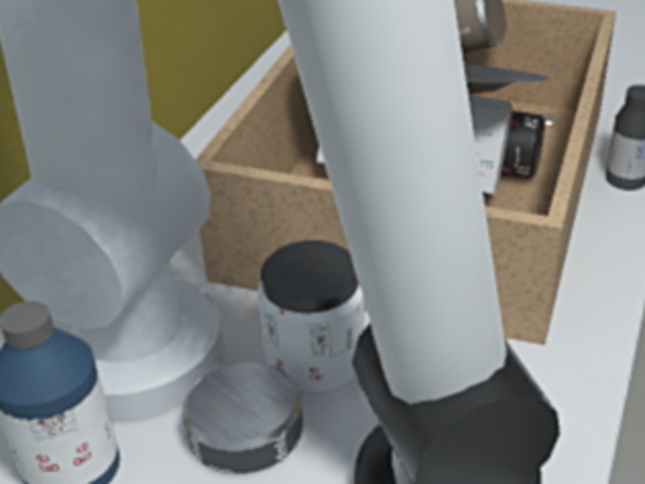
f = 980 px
Query: Quick check: how far is the jar at [312, 314] from the can at [243, 417]?
Result: 0.088 m.
Query: Estimate, in the real 3D scene, the distance from pixel [475, 59] to the bottle at [51, 407].
Result: 0.648 m.
Query: distance from camera to the can at [243, 417]?
Result: 0.693 m.
Query: What's the length of the vector from pixel [483, 462] to pixel [387, 324]?
Result: 0.114 m.
Query: What's the distance to pixel [483, 462] from the camera position?
Result: 0.568 m.
